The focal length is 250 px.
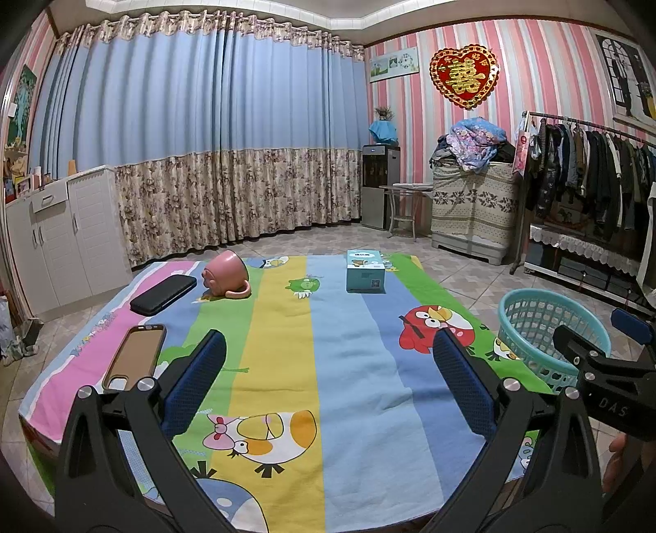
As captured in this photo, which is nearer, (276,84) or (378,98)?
(276,84)

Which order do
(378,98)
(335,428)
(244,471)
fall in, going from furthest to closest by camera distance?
1. (378,98)
2. (335,428)
3. (244,471)

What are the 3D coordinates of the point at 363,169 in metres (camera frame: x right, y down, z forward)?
(0.451, -1.155, 3.067)

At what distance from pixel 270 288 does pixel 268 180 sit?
7.663 ft

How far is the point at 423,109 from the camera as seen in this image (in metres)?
2.438

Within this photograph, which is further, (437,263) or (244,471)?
(437,263)

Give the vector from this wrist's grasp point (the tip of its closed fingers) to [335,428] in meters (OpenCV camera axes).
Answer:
(0.008, 0.119, 0.064)

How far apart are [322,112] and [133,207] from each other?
2310 millimetres

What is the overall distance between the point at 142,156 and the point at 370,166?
2547 millimetres

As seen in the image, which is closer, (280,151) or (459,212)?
(459,212)

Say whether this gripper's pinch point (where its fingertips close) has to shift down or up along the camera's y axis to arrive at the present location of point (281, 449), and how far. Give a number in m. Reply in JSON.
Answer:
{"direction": "down", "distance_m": 0.126}

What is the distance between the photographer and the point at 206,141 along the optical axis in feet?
6.638

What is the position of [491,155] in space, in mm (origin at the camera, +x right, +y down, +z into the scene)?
(1396, -893, 1687)

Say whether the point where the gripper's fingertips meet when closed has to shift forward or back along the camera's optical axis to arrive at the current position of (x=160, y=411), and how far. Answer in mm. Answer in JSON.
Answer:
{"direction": "back", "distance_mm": 76}

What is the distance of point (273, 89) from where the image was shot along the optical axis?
7.355 feet

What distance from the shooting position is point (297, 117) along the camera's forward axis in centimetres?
252.2

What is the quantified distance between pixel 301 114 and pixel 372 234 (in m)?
1.612

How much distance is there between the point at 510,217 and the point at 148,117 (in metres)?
3.319

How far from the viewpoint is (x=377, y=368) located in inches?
11.05

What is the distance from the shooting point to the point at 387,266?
1.913ft

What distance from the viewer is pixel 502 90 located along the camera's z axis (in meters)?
1.642

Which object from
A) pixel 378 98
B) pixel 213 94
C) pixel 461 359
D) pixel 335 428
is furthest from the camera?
pixel 378 98

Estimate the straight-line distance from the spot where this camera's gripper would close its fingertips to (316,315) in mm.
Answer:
276

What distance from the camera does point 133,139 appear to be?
156.0 centimetres

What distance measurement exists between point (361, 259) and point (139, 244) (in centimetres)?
224.4

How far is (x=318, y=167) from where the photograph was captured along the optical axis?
2.879 metres

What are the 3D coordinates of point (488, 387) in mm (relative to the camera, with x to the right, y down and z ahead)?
(52, 41, 63)
